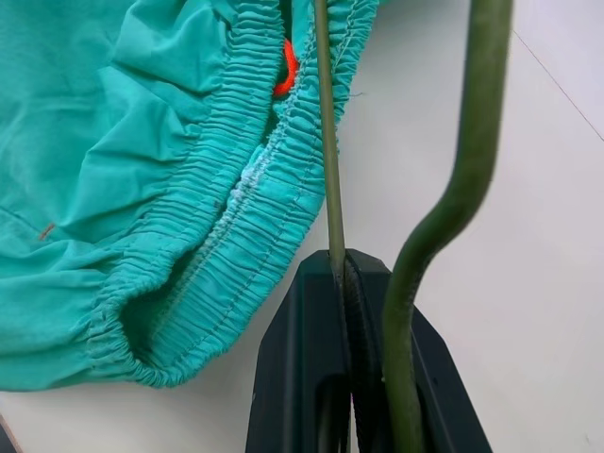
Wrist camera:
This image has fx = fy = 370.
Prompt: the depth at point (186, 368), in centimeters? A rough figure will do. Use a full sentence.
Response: The camera is separated from point (186, 368) by 10 cm.

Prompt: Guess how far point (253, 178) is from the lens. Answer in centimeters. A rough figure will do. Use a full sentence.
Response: The depth of point (253, 178) is 10 cm.

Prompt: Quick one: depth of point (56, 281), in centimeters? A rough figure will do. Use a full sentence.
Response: The z-distance from the camera to point (56, 281) is 9 cm.

